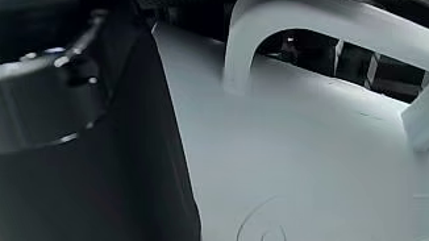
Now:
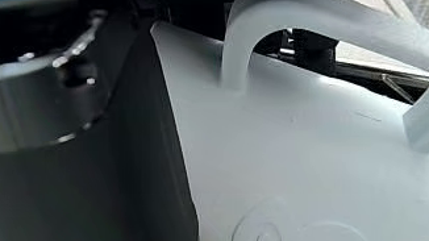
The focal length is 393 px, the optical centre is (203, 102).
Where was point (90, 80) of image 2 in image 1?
on the gripper
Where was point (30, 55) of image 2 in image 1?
on the gripper
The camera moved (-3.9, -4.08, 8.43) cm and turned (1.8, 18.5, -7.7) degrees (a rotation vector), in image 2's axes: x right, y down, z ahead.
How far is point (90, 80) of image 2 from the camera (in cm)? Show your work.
Match in image 1: it moves with the camera, so can't triangulate
Depth by eye ≈ 5.0 cm
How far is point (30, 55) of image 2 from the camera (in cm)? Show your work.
Match in image 1: it moves with the camera, so can't triangulate
Depth by eye ≈ 5.1 cm
